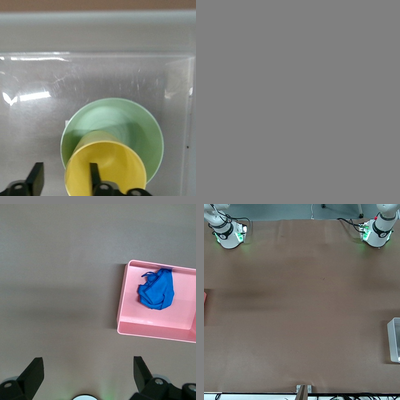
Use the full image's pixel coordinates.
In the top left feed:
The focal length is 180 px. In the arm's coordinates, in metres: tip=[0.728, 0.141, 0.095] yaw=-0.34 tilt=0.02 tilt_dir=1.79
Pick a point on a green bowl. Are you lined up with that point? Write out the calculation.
Green bowl: at (126, 129)
Going straight down, the gripper lands at: (66, 174)
Gap right in the picture ≈ 0.079 m
Gap up in the picture ≈ 0.031 m
Picture right, in the arm's axes = (cos(yaw), sin(yaw)) = (cos(-0.34), sin(-0.34)) = (0.943, -0.333)
Picture up, in the arm's axes = (-sin(yaw), cos(yaw)) = (0.333, 0.943)
Move = gap right · picture right + gap up · picture up = 0.079 · (0.943, -0.333) + 0.031 · (0.333, 0.943) = (0.085, 0.003) m
Target = tip + move = (0.728, 0.141) + (0.085, 0.003) = (0.813, 0.144) m
Distance to move = √(0.085² + 0.003²) = 0.085 m
Lined up (within 0.02 m)? 0.085 ≥ 0.02, so no
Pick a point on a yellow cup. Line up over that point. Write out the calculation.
Yellow cup: at (105, 172)
Going straight down, the gripper lands at: (66, 174)
Gap right in the picture ≈ 0.046 m
Gap up in the picture ≈ -0.023 m
Picture right, in the arm's axes = (cos(yaw), sin(yaw)) = (cos(-0.34), sin(-0.34)) = (0.943, -0.333)
Picture up, in the arm's axes = (-sin(yaw), cos(yaw)) = (0.333, 0.943)
Move = gap right · picture right + gap up · picture up = 0.046 · (0.943, -0.333) + (-0.023) · (0.333, 0.943) = (0.036, -0.037) m
Target = tip + move = (0.728, 0.141) + (0.036, -0.037) = (0.764, 0.104) m
Distance to move = √(0.036² + (-0.037)²) = 0.052 m
Lined up to begin with (within 0.02 m)? 0.052 ≥ 0.02, so no
